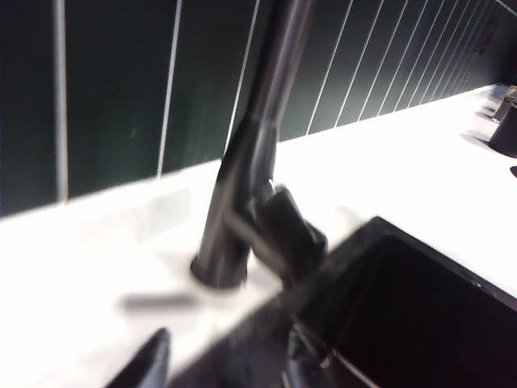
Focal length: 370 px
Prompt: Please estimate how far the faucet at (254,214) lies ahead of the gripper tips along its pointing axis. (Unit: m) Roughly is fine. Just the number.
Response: 0.14

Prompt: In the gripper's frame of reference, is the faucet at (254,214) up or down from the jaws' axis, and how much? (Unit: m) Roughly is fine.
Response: 0.05 down

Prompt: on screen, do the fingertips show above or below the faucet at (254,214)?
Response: below

